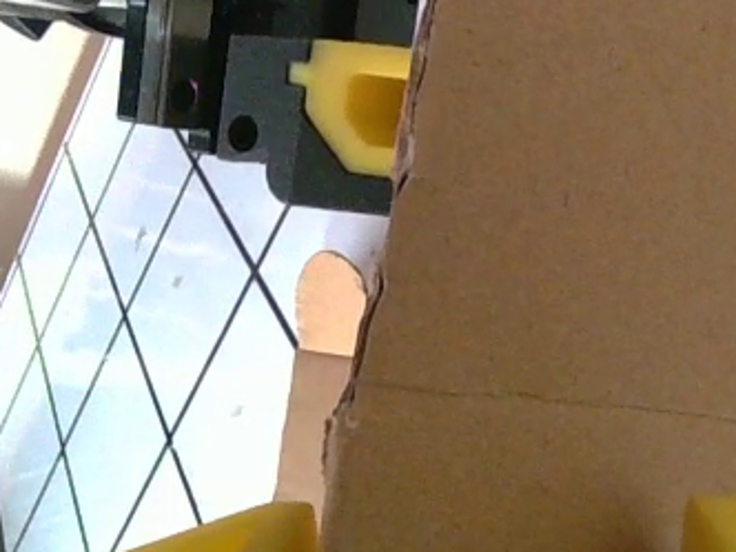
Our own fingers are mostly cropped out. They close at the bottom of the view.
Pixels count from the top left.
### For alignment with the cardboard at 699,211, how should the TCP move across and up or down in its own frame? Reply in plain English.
Shift 0.9 inches right and 1.2 inches up.

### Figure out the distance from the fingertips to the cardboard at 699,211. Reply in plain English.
roughly 1.7 inches

